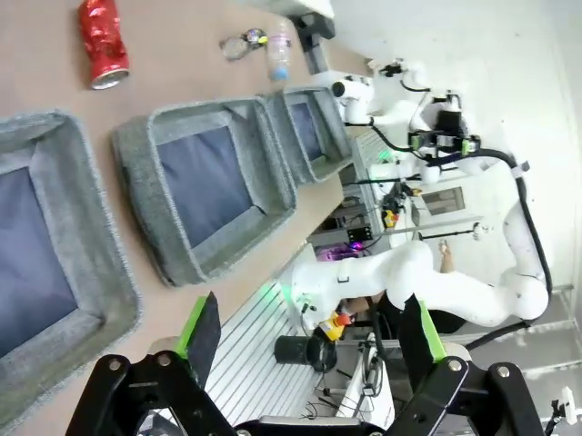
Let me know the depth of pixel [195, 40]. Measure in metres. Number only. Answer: 0.519
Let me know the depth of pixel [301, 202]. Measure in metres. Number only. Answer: 0.786
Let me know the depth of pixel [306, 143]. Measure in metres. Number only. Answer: 0.843
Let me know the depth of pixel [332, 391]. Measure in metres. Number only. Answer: 1.009
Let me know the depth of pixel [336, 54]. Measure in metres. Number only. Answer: 1.805
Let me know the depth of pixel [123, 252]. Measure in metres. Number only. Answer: 0.279
